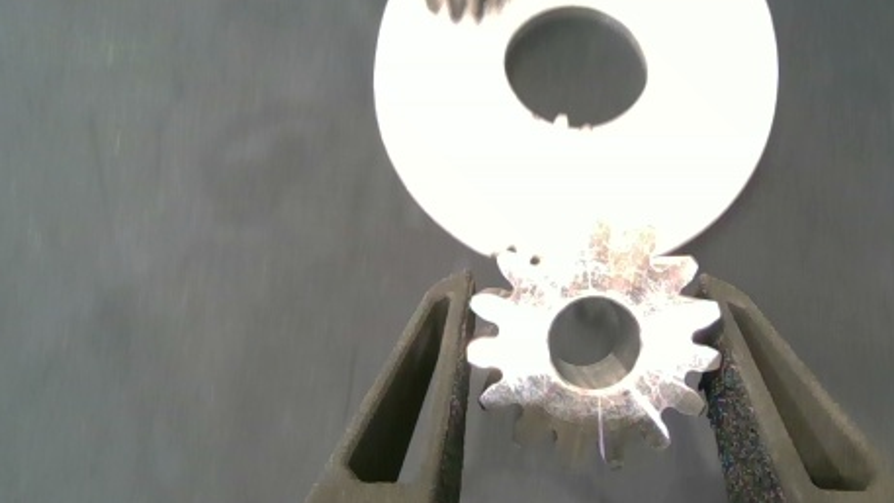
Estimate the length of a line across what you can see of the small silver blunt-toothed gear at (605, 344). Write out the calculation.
Real size ≈ 3.6 cm
Edges: (494, 335), (719, 354)
Size in pixels = √((719 − 494)² + (354 − 335)²) = 226 px
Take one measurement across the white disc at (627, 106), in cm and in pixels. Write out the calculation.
Real size ≈ 13.7 cm
Edges: (378, 110), (775, 105)
Size in pixels = √((775 − 378)² + (110 − 105)²) = 397 px
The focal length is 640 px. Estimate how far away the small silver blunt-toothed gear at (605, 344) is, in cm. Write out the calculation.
Depth = focal length × real size / size in pixels = 640 × 3.6 / 226 = 10.2 cm
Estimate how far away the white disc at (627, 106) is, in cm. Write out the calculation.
Depth = focal length × real size / size in pixels = 640 × 13.7 / 397 = 22.1 cm
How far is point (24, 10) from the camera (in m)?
0.230
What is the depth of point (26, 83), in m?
0.227
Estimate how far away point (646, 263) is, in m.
0.101
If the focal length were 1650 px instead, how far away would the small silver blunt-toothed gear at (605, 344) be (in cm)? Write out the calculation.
Depth = focal length × real size / size in pixels = 1650 × 3.6 / 226 = 26.3 cm
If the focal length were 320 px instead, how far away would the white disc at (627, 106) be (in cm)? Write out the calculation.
Depth = focal length × real size / size in pixels = 320 × 13.7 / 397 = 11.0 cm
